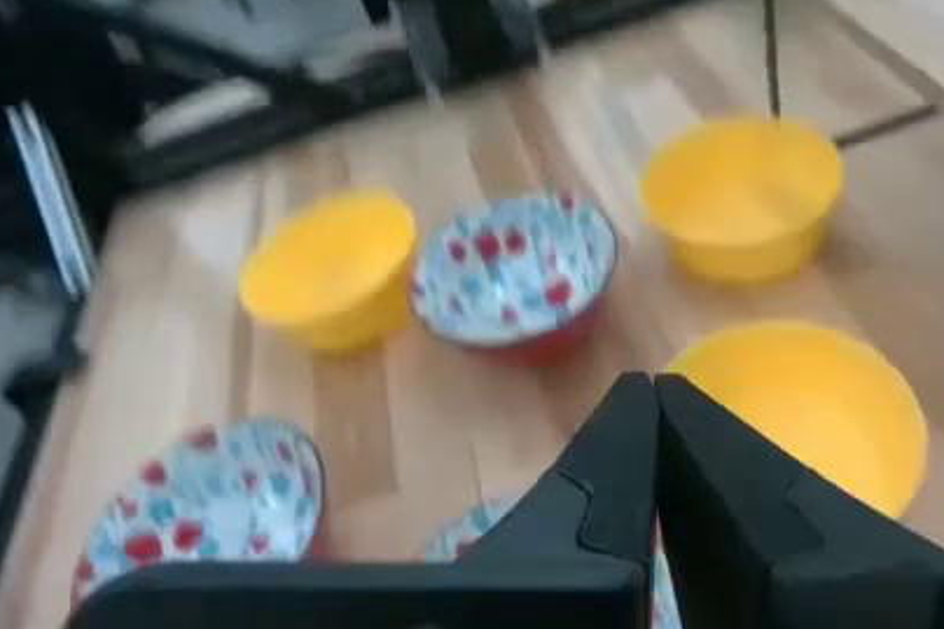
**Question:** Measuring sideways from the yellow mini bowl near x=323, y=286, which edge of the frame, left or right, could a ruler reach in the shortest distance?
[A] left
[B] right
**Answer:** A

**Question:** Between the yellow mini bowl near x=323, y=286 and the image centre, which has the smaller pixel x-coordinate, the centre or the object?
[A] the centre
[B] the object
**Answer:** B

